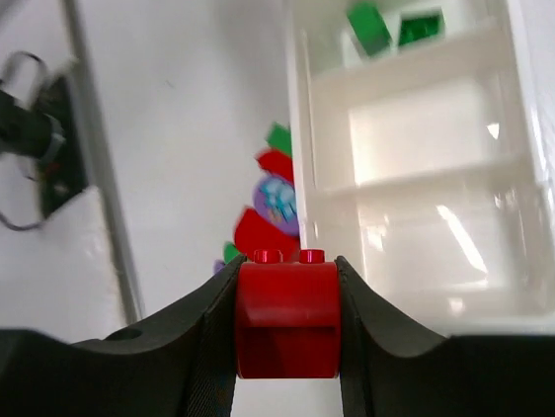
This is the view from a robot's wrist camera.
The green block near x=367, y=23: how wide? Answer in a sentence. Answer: Side to side, the width of the green block near x=367, y=23 is about 1.0 inches.
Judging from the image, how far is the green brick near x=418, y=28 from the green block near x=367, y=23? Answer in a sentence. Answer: Taking depth into account, the green brick near x=418, y=28 and the green block near x=367, y=23 are 1.6 inches apart.
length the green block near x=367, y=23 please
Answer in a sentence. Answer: Taking its longest dimension, the green block near x=367, y=23 measures about 1.6 inches.
